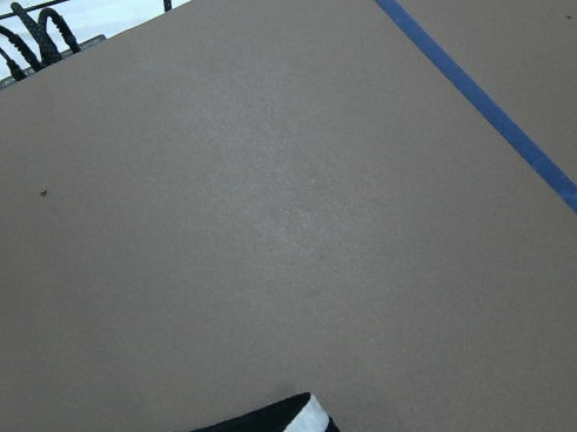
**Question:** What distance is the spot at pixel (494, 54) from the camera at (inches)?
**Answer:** 11.7

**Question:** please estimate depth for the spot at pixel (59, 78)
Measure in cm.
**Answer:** 31.5

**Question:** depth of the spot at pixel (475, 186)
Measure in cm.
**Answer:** 26.1

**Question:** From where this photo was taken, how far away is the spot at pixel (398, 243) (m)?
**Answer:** 0.250

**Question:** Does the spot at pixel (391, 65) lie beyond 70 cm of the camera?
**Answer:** No

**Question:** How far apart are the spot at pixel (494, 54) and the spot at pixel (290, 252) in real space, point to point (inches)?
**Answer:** 6.3

